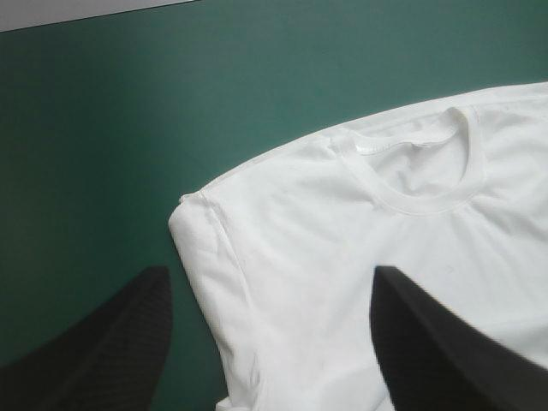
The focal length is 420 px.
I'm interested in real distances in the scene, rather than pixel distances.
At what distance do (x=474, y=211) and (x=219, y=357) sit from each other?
0.294 meters

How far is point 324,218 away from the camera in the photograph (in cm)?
43.3

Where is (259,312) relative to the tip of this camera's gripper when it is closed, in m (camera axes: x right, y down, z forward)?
(-0.012, 0.082, 0.258)

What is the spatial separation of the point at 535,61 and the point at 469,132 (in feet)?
0.595

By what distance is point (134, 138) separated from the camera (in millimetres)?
477

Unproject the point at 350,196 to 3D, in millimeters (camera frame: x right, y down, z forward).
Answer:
(85, 13, 447)

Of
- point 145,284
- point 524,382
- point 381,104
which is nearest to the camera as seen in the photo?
point 524,382

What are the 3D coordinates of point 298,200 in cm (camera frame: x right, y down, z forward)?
(2.9, 1.7, 44.1)

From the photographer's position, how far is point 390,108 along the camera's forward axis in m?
0.518

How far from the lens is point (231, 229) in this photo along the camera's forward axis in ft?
1.370

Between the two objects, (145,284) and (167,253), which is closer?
(145,284)

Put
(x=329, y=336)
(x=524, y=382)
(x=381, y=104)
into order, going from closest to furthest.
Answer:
1. (x=524, y=382)
2. (x=329, y=336)
3. (x=381, y=104)

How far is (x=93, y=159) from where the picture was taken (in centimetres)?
46.1

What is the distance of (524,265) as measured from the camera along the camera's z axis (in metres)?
0.423

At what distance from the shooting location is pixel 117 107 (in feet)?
1.629

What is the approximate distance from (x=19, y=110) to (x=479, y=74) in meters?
0.563

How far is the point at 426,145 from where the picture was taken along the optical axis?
47.7cm

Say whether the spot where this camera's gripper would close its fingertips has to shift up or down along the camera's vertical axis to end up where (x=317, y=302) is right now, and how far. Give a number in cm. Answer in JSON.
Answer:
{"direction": "down", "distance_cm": 7.8}

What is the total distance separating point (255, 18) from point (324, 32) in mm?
95

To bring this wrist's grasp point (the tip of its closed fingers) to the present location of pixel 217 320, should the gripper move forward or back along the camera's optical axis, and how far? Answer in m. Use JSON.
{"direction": "forward", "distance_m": 0.253}

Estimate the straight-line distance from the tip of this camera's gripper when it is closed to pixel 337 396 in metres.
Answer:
0.278

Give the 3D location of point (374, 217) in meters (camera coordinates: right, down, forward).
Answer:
(0.107, 0.034, 0.437)

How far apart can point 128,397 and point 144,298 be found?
0.065 ft

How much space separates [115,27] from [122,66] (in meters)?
0.069

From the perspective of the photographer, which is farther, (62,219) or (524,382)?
(62,219)

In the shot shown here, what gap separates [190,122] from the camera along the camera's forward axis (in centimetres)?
49.2

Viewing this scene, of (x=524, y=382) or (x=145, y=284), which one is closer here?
(x=524, y=382)
